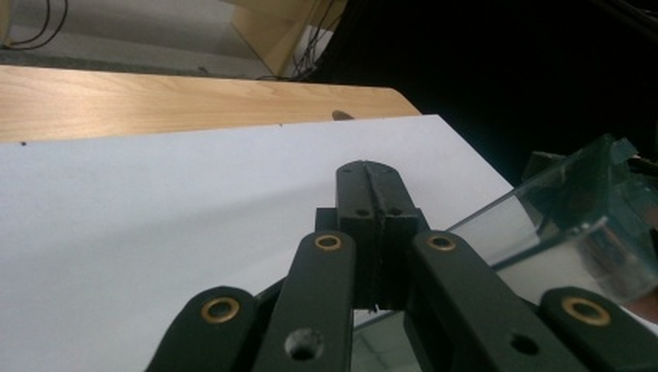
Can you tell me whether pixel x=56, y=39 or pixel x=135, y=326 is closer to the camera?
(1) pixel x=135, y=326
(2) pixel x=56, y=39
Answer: 1
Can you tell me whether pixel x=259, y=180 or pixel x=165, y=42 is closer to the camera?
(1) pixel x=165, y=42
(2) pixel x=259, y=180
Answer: 2
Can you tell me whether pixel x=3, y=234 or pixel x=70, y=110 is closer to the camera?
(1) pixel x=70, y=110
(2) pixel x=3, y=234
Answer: 2
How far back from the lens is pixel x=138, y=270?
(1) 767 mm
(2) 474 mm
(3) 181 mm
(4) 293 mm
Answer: 3
